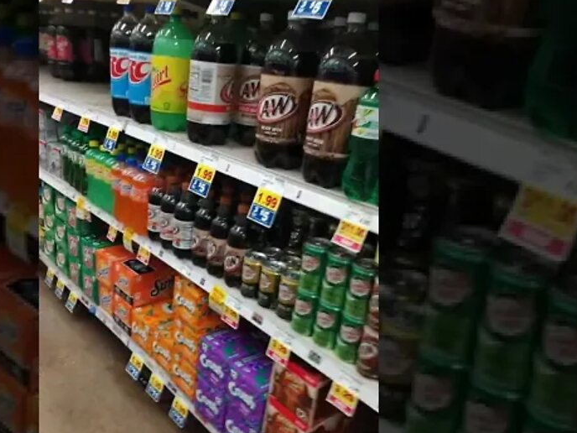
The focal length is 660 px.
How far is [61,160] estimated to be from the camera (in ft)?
9.68

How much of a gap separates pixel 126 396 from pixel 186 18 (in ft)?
4.74

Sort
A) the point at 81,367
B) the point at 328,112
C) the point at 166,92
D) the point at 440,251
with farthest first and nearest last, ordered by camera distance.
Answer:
the point at 81,367
the point at 166,92
the point at 328,112
the point at 440,251

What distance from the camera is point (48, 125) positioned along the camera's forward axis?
3.11m

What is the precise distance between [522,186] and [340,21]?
125 centimetres

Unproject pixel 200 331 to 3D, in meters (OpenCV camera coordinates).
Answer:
(-0.30, 0.39, 2.24)

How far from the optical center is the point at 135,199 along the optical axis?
96.1 inches

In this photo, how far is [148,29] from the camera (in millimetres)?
2319

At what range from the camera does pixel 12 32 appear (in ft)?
2.27

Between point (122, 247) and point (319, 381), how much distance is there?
4.35 feet

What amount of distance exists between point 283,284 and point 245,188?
473 millimetres

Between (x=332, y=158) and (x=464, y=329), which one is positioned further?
(x=332, y=158)

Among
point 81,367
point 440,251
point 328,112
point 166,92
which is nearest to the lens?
point 440,251

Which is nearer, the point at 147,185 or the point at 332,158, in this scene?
the point at 332,158

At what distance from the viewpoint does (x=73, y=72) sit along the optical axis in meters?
3.09

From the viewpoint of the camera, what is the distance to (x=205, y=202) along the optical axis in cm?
225

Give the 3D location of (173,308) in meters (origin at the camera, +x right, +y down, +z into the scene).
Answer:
(-0.44, 0.35, 2.52)

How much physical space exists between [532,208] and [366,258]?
1.05 m

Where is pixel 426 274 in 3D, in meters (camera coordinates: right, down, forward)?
(0.15, 0.07, 0.76)

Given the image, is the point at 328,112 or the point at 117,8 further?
the point at 117,8

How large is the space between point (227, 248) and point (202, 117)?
1.36ft

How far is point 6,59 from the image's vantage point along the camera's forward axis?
0.70 m

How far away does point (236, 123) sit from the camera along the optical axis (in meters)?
2.11
